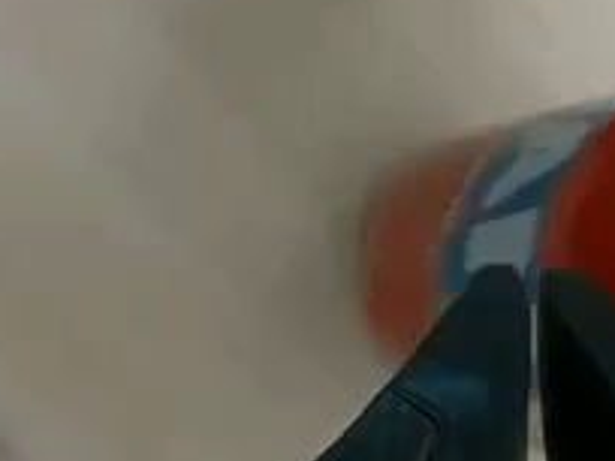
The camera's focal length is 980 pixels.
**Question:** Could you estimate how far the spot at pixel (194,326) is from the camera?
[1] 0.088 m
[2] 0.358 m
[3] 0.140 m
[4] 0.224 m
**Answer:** 4

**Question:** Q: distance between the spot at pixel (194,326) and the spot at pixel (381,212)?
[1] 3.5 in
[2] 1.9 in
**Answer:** 2

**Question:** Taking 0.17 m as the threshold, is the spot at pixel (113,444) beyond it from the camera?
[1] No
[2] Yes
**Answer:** 2

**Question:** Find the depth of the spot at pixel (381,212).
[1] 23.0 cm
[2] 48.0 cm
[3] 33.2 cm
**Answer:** 1

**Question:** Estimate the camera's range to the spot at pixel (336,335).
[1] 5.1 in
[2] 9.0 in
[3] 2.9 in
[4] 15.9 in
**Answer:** 2

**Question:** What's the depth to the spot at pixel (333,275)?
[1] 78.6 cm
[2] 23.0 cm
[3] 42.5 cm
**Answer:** 2

